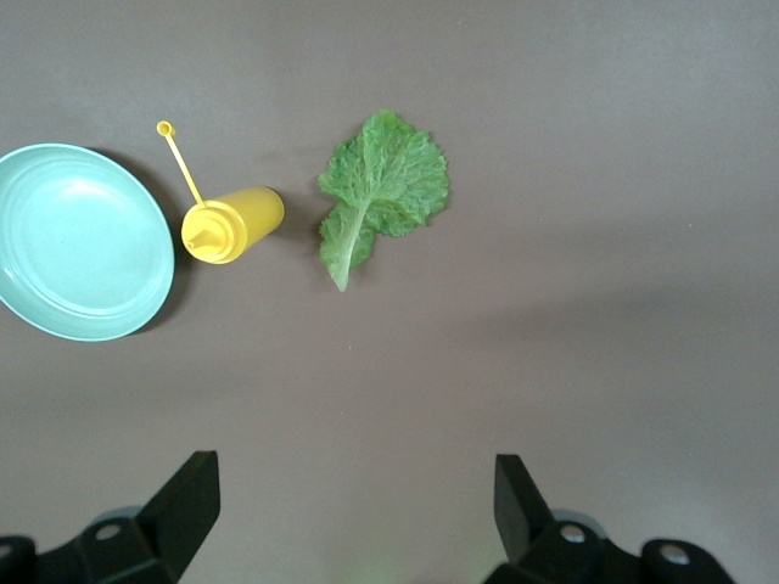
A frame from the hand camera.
Q1. What is the forward (approach-axis) distance from the jaw tips to the green lettuce leaf near <385, 175> in inches? No need to be exact. Say it as you would aloud.
A1. twelve inches

Q2. Along the gripper frame's vertical axis, how far is the green lettuce leaf near <385, 175> from where the gripper points in inches? No need to be exact. Say it as you would aloud.
A2. five inches up

Q3. Need the left-right offset of the yellow squeeze bottle near <223, 225> wrt the fingertips. Report lengths in inches. No need to be exact. Say it as you would aloud.
A3. four inches to the left

Q4. Question for the scene: gripper goes 16 inches ahead in its facing direction — is the yellow squeeze bottle near <223, 225> still beyond it? Return a boolean.
A4. false

